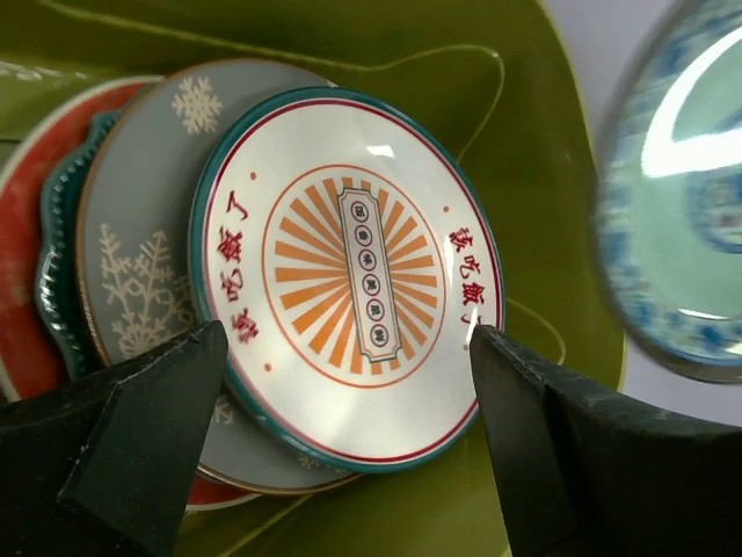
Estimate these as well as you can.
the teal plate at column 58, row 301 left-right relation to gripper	Left
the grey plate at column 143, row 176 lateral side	Left
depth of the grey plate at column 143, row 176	18.3 centimetres
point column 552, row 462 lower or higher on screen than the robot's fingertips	Lower
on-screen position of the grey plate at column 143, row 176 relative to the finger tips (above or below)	Above
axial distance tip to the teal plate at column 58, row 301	1.6 centimetres
